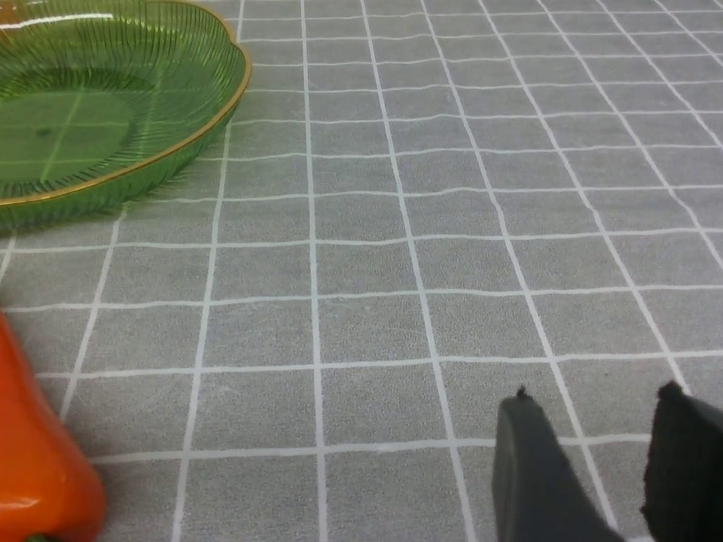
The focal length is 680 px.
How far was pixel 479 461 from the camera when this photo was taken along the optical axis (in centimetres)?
24.7

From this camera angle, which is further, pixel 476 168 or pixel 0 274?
pixel 476 168

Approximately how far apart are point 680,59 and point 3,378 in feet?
1.608

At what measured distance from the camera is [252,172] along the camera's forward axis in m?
0.383

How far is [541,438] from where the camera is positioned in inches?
3.86

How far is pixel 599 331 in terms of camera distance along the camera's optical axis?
0.297 meters

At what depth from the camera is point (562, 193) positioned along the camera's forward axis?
1.239 ft

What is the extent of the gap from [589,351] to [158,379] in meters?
0.177

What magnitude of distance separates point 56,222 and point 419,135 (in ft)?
0.695

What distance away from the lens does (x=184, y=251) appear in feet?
1.079

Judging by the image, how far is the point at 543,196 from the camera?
1.224 ft

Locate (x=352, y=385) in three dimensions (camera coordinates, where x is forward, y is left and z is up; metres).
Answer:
(0.271, 0.004, -0.046)

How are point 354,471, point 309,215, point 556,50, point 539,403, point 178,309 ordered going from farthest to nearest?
point 556,50 > point 309,215 > point 178,309 > point 539,403 > point 354,471

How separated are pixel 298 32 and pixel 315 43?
23 mm

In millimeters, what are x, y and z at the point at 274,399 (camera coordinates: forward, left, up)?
(265, 34, -50)

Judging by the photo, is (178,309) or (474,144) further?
(474,144)

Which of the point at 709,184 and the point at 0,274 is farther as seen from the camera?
the point at 709,184

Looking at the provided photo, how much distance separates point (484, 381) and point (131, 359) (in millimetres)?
144

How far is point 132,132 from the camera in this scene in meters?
0.407

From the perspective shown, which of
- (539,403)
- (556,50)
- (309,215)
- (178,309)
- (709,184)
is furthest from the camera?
(556,50)

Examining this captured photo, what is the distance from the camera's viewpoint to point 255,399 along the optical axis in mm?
265

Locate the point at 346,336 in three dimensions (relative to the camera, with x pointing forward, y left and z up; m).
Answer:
(0.291, 0.006, -0.028)

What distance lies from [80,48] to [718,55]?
1.501 feet
